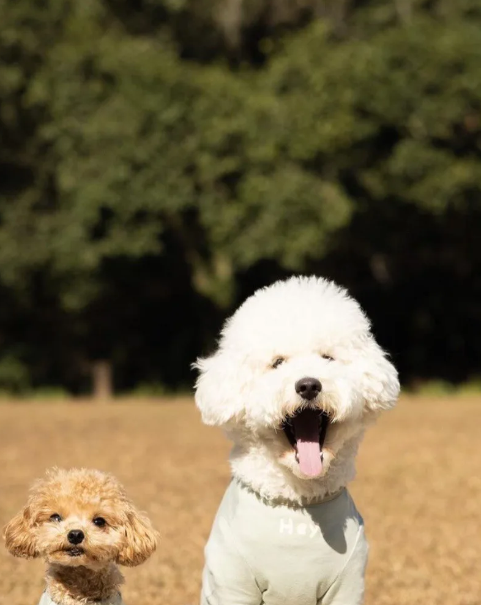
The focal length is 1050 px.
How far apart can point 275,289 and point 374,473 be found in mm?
5821

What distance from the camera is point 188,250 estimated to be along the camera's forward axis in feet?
53.1

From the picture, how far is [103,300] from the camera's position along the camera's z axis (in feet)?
56.6

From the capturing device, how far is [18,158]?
647 inches

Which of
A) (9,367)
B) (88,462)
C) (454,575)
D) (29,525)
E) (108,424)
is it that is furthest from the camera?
(9,367)

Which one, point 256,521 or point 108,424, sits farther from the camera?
point 108,424

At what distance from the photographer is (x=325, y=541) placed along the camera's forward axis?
3.12 meters

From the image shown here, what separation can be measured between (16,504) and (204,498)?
137cm

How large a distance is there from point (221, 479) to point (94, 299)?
8.26 meters

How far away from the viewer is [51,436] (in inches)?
447

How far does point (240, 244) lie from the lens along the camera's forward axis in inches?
586

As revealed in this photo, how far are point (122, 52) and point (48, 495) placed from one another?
13.0 metres

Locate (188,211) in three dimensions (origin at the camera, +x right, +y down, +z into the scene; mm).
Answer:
(-783, -1355, 15657)

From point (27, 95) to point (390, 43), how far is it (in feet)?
17.9

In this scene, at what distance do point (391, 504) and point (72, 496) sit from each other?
15.9 feet

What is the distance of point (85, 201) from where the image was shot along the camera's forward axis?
14.8 meters

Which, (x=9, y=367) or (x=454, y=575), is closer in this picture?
(x=454, y=575)

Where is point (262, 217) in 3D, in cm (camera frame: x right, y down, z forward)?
(30, -120, 1474)

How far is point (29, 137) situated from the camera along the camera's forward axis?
16481 mm

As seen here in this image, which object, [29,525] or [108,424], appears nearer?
[29,525]

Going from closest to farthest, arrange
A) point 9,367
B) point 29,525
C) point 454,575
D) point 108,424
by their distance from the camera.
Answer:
point 29,525, point 454,575, point 108,424, point 9,367

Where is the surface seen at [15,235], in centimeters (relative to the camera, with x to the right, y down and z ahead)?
(-338, -101, 1571)

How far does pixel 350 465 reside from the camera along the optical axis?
3.18 m
